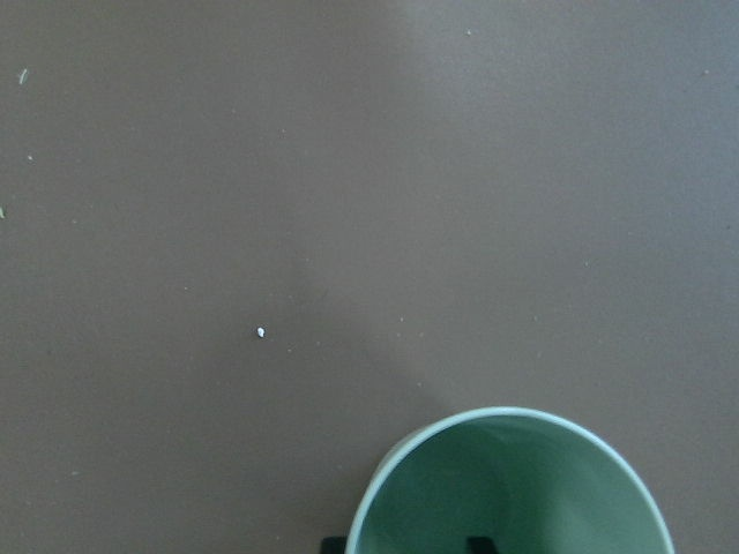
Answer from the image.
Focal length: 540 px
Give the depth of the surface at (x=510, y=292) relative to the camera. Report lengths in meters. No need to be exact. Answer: 0.22 meters
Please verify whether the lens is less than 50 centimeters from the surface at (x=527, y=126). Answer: Yes
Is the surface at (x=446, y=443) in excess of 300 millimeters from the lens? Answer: No
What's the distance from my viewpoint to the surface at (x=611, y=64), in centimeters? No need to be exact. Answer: 24 centimeters
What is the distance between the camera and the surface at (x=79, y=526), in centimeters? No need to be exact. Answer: 19 centimeters
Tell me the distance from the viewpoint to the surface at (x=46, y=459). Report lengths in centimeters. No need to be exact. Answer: 20 centimeters
